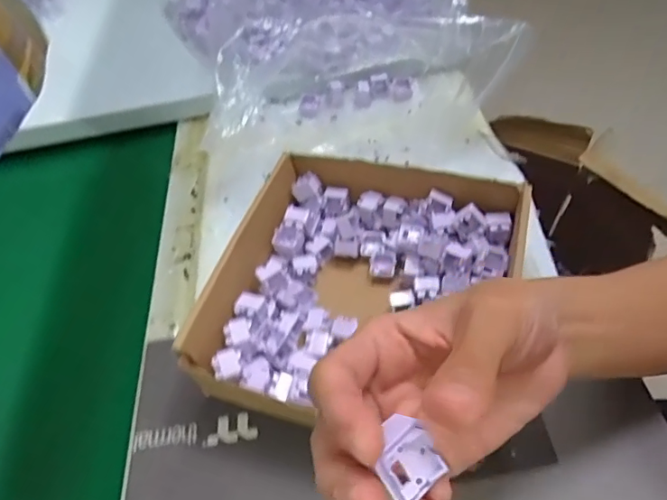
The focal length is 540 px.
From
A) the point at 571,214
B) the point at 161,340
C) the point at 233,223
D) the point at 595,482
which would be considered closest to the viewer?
the point at 595,482

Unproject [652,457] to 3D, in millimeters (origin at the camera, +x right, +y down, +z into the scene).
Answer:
(201, 131, 324)

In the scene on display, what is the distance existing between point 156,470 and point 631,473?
30.6 centimetres

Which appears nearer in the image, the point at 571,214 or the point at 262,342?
the point at 262,342

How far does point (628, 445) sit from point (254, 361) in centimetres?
25.6

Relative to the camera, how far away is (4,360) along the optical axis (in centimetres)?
57.4

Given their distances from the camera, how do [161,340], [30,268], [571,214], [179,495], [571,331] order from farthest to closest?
[571,214] > [30,268] > [161,340] > [179,495] > [571,331]

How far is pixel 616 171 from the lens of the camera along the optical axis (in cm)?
80.2

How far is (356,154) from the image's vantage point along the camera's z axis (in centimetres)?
55.5

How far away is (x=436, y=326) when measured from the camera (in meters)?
0.212

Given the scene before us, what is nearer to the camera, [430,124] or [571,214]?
[430,124]

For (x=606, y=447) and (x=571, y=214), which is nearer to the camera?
(x=606, y=447)

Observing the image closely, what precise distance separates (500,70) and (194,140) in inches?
13.89

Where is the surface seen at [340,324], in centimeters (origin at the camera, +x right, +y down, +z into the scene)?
(0.6, 5.5, 39.7)

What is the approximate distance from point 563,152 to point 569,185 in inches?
4.94

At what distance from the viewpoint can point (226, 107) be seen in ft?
1.637

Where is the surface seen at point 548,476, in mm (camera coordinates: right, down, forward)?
(134, 141, 325)

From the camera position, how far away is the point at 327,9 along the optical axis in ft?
2.082

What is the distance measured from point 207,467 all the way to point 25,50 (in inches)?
10.65

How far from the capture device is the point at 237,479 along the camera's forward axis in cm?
37.0

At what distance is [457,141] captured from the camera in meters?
0.549

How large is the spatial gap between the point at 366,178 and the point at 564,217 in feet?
2.585

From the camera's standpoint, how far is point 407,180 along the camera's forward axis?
1.433ft
